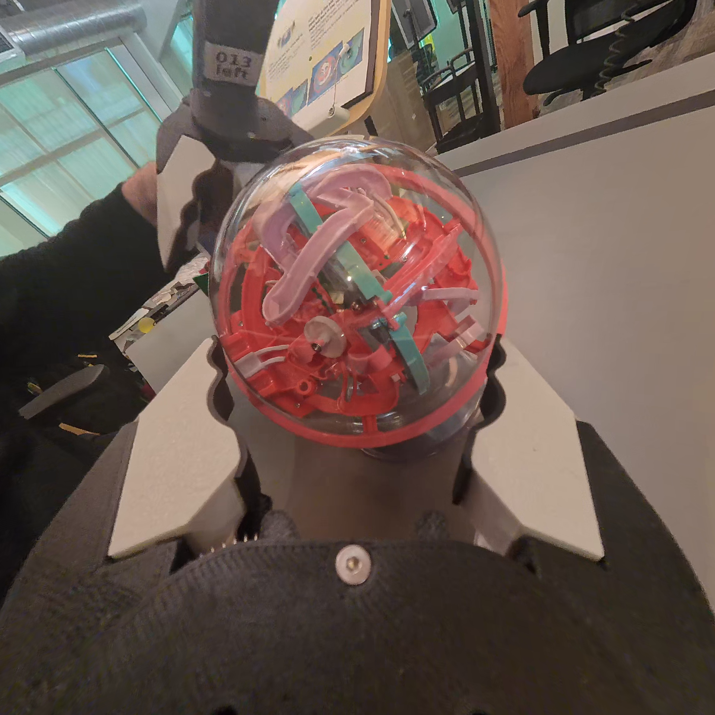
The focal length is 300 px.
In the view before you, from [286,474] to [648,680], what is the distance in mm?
220

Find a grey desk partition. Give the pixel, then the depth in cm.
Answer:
(599, 232), 25.8 cm

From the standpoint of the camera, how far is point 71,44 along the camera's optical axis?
3358 mm

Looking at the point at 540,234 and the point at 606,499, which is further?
the point at 540,234

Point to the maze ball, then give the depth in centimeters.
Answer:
[354,294], 11.2 centimeters

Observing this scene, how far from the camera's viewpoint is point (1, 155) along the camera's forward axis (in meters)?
3.58

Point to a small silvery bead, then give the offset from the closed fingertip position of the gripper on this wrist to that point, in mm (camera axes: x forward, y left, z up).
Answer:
(317,347), offset (-37, 16, -11)

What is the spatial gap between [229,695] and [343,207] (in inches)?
4.90

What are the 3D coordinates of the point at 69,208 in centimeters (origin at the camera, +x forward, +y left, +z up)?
(402.9, 386.4, 199.8)

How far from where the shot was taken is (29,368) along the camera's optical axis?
338mm

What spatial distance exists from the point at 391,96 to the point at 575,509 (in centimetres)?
434.8

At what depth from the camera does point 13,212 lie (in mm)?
3709

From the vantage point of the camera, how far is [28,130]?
144.65 inches

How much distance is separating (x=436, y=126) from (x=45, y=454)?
2503mm

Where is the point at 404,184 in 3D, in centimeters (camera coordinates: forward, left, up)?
(12.0, -1.9, 6.9)

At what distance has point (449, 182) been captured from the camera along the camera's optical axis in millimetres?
126

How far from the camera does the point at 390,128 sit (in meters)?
3.38

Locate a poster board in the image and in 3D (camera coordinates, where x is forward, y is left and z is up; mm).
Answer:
(329, 58), at (465, 44, 464)

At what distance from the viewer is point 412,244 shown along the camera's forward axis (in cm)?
11.6

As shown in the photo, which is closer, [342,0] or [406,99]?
[342,0]

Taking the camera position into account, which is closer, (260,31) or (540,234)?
(260,31)
